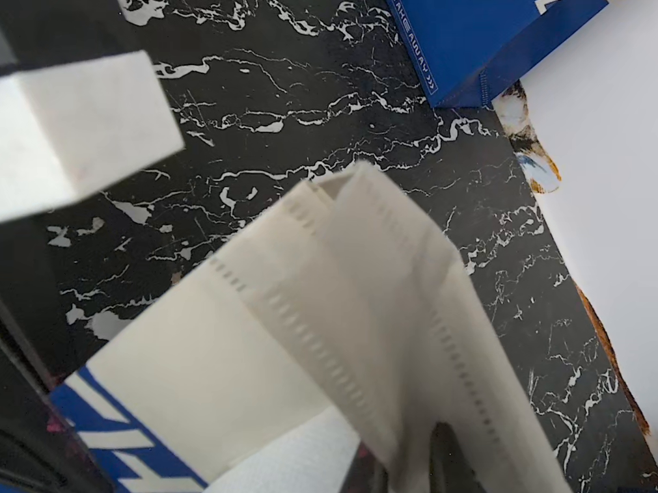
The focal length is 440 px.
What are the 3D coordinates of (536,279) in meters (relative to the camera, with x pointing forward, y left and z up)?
(0.494, -0.251, -0.038)

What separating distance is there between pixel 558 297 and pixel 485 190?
15.5 centimetres

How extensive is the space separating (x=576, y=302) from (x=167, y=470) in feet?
1.732

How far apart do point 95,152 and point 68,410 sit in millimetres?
81

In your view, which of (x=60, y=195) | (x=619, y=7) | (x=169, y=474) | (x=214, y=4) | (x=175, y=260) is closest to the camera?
(x=60, y=195)

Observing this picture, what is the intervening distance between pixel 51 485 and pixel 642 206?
563mm

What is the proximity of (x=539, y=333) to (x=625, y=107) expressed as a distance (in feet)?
0.887

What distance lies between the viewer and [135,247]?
12.49 inches

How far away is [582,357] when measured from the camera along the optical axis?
1.623 feet

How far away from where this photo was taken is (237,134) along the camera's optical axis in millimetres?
370

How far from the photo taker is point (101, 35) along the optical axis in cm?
8.9

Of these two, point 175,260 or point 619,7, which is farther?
point 619,7

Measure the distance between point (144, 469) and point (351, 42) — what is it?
425 millimetres

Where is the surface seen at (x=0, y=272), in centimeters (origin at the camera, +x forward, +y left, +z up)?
(13.7, 8.5, -0.5)

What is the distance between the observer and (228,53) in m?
0.388

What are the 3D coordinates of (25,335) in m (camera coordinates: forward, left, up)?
(0.139, 0.079, -0.021)

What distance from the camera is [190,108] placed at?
14.12 inches

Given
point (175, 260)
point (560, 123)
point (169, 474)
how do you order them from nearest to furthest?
point (169, 474) → point (175, 260) → point (560, 123)

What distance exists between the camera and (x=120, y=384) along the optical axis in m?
0.116

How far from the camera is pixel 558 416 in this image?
0.448 meters

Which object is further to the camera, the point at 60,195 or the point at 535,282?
the point at 535,282

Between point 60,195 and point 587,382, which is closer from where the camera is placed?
point 60,195

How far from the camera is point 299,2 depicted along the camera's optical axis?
1.453 feet
